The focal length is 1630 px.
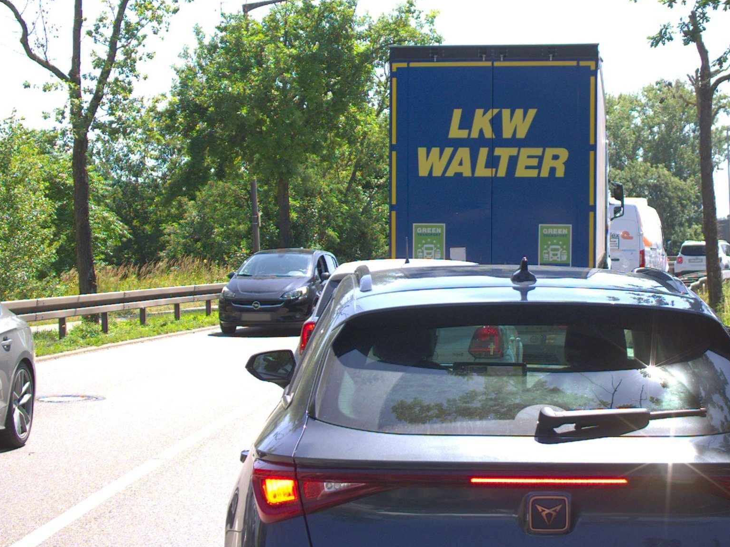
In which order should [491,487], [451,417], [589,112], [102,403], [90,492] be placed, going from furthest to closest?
[589,112]
[102,403]
[90,492]
[451,417]
[491,487]

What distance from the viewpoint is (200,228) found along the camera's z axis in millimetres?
55860

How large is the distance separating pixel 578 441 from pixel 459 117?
633 inches

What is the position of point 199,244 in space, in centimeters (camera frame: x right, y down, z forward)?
(-560, -96, 5516)

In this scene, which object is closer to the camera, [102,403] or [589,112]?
[102,403]

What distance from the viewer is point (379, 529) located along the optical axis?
3.95m

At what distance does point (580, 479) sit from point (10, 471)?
312 inches

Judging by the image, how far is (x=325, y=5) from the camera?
3889cm

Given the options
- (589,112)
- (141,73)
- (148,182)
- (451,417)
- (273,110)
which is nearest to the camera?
(451,417)

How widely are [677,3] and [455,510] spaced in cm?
1246

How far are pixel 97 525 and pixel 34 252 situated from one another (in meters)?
30.2

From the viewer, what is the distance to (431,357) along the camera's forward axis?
435 cm

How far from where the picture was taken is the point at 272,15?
40.1 m

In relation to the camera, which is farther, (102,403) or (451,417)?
(102,403)

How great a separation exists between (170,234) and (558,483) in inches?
2259

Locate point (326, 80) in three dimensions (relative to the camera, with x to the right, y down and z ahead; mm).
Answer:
(-918, -4595, 38839)

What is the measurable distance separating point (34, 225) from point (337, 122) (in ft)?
26.9

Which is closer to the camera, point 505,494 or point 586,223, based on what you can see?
point 505,494

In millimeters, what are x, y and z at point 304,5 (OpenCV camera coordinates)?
(-1479, -6529, 39824)

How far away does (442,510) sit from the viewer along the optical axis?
389cm

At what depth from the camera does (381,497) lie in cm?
401

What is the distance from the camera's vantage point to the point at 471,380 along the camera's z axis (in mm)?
4216

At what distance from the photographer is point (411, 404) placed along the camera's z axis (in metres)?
4.09
